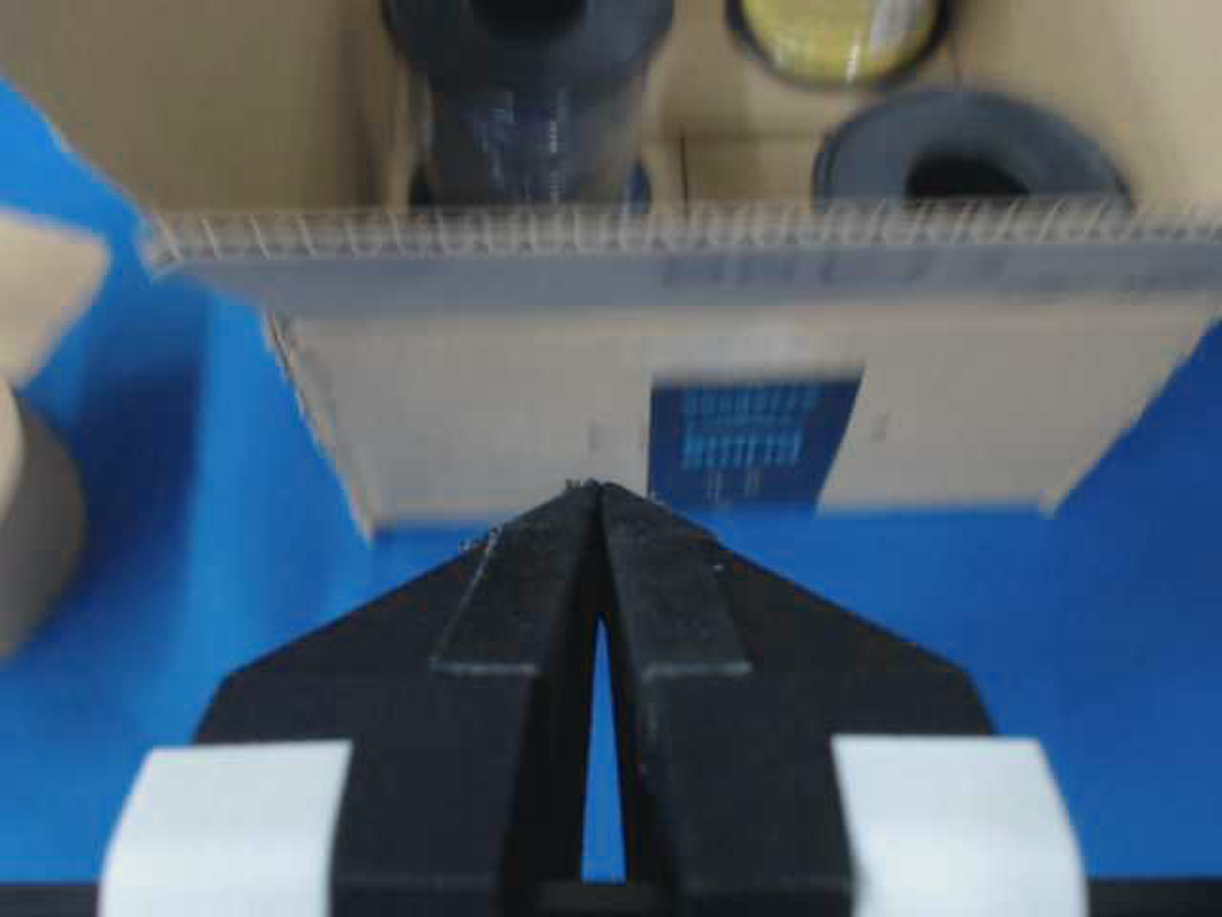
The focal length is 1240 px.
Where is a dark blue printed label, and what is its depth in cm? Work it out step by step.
Position in the image: (758, 440)
Edge pixels: (650, 440), (841, 440)
Apparent size = 841 - 650 = 191 px
True size: about 5.0 cm
Depth = focal length * true size / apparent size = 1240 * 5.0 / 191 = 32.5 cm
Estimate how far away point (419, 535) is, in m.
0.359
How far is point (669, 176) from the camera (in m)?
0.420
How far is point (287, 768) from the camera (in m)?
0.083
